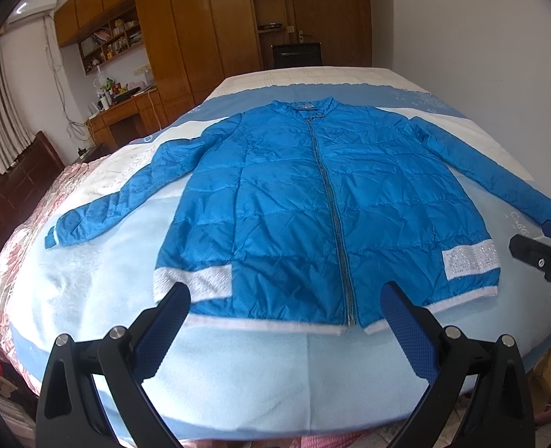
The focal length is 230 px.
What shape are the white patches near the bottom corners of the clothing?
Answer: They are roughly rectangular.
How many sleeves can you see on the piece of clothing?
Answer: I can see two sleeves.
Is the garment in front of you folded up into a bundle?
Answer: No, it is spread out flat with its sleeves stretched to the sides.
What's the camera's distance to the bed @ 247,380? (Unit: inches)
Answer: 6.9
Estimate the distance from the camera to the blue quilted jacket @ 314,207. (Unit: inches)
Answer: 10.8
